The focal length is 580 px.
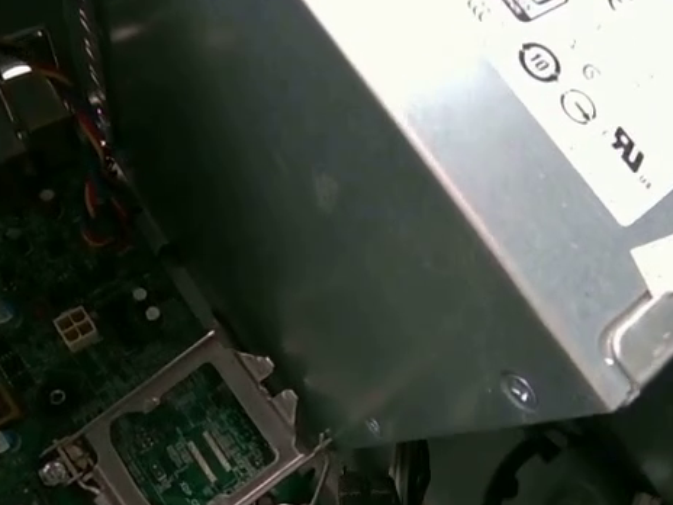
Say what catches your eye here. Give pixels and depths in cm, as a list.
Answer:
- grey power-supply box [483,179]: 7.1 cm

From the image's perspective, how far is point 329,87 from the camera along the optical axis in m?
0.08

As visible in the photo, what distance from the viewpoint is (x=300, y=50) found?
8.0 cm

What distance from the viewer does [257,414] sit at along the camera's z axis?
182mm

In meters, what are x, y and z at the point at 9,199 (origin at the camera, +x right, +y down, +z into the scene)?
(-0.107, -0.017, 0.188)

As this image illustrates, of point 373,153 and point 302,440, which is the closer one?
point 373,153

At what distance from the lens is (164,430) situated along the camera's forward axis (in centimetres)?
17.8

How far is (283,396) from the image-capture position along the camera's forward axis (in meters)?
0.17

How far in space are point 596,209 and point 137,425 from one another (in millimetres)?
152

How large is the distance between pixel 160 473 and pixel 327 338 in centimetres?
8.3

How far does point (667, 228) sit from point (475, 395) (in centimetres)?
3.6

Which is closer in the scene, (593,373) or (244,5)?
(593,373)

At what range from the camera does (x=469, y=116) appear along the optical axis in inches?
2.90

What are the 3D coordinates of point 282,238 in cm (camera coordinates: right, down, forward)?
(-1.1, -0.3, 12.1)

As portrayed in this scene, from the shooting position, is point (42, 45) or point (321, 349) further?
point (42, 45)

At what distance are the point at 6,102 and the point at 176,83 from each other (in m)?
0.08

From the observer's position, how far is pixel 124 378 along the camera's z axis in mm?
180

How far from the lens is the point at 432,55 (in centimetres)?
7.6
